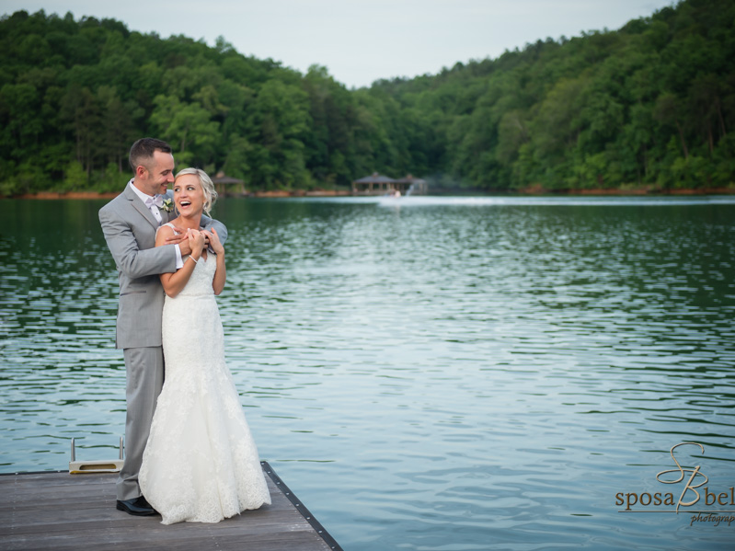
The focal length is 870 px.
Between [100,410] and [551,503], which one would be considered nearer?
[551,503]

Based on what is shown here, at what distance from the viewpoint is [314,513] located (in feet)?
25.1

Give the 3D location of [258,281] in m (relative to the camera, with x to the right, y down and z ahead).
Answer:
(-3.19, 0.16, 25.34)

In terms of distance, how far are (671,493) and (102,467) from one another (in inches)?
202

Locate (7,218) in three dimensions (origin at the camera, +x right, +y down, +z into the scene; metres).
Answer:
(-25.22, -4.00, 60.85)

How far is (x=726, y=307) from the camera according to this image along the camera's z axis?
1908cm

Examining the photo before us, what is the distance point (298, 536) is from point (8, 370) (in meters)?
9.57

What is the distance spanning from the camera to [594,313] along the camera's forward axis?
728 inches

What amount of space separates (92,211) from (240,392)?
66352mm

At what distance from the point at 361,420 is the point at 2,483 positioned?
510 centimetres

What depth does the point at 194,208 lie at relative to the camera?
5478mm

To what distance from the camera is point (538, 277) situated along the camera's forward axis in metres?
25.6

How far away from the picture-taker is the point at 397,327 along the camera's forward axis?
1697 cm

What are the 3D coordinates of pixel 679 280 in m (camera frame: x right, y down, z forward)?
(8.66, 0.13, 24.21)

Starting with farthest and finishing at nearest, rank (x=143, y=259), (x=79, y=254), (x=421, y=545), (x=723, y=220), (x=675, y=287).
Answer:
(x=723, y=220) > (x=79, y=254) > (x=675, y=287) > (x=421, y=545) > (x=143, y=259)

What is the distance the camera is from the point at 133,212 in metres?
5.50

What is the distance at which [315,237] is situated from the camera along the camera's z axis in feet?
143

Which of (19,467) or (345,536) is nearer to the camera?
(345,536)

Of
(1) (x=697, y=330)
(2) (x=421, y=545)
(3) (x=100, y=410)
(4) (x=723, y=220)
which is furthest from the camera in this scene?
(4) (x=723, y=220)

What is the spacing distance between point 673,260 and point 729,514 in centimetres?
2287

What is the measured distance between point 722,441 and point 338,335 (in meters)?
8.06

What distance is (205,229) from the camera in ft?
18.5

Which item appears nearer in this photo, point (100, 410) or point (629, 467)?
point (629, 467)
